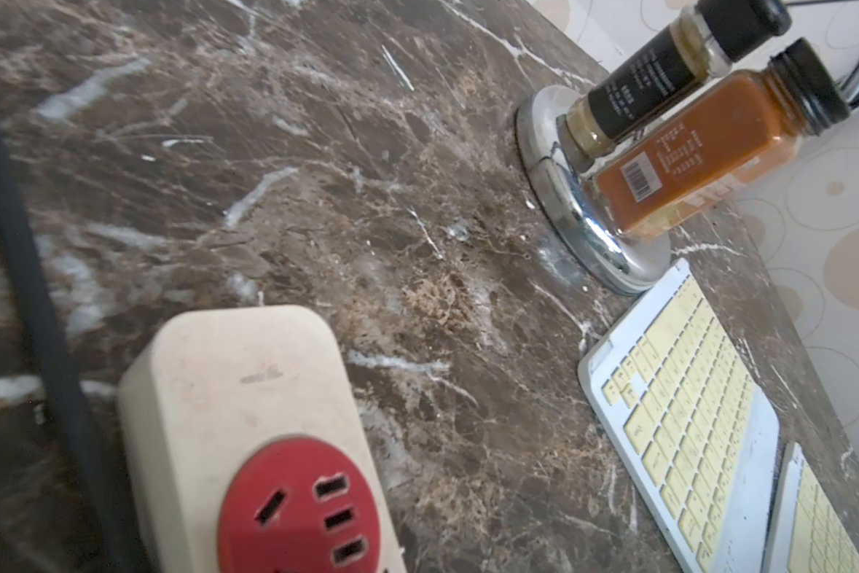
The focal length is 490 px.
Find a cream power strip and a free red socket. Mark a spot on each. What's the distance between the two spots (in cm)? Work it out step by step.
Cream power strip: at (258, 487), depth ~ 9.7 cm
Free red socket: at (296, 523), depth ~ 9.8 cm
Offset across the image ~ 1.0 cm
Depth offset = 9.8 - 9.7 = 0.1 cm
Straight-line distance = sqrt(offset across the image**2 + depth offset**2) = sqrt(1.0**2 + 0.1**2) = 1.0 cm
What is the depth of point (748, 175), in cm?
25.2
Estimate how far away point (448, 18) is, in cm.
31.7
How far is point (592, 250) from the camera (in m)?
0.291
